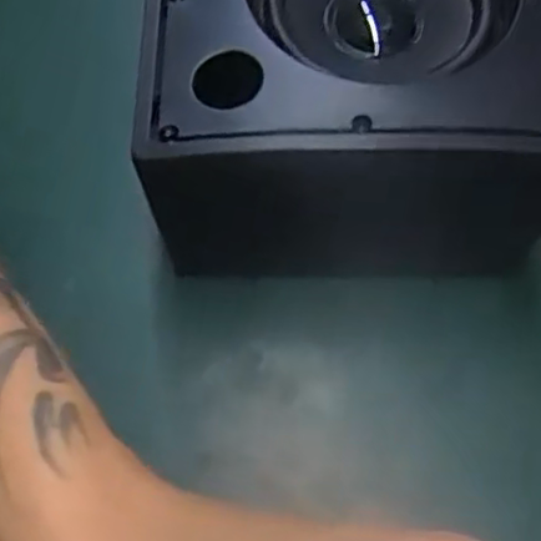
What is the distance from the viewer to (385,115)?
21.4 centimetres

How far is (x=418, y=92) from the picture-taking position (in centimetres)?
21.8

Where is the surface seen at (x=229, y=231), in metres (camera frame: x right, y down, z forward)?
(-0.013, -0.012, 0.257)

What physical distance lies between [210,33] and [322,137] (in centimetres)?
4.9

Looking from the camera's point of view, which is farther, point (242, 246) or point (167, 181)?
point (242, 246)

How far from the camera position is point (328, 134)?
0.212m

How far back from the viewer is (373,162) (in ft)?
0.712

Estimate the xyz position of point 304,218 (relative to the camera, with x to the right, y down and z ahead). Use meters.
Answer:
(0.010, -0.016, 0.250)

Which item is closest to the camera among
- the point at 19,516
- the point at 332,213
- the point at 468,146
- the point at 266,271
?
the point at 19,516

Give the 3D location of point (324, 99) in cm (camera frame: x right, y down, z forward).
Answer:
(1.4, -4.5, 21.8)

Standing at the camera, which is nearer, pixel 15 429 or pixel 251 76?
pixel 15 429

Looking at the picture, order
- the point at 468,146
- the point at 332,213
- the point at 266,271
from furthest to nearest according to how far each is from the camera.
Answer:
the point at 266,271 > the point at 332,213 > the point at 468,146

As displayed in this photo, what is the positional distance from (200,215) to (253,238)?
0.071 ft

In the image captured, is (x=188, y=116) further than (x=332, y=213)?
No

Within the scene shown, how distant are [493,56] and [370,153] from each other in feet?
0.156

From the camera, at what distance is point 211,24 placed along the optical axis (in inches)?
9.23

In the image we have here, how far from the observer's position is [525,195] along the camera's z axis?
9.16 inches

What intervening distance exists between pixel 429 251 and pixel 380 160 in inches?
2.44

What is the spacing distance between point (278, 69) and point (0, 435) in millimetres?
117

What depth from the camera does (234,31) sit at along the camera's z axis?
0.229m

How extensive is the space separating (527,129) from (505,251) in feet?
0.199

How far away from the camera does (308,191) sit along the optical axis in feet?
0.768

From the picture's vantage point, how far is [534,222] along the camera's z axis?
25.0 centimetres
